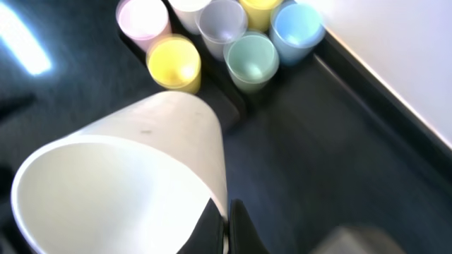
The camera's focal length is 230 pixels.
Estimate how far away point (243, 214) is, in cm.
8.2
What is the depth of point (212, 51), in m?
0.374
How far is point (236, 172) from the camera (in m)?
0.389
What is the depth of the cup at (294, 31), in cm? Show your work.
Actual size ~ 7.9 cm
Opposite edges: (273, 41), (321, 20)
Size in pixels = sqrt((321 - 273)**2 + (41 - 20)**2) = 52 px
Distance from the camera = focal length * actual size / size in pixels = 230 * 7.9 / 52 = 34.9 cm
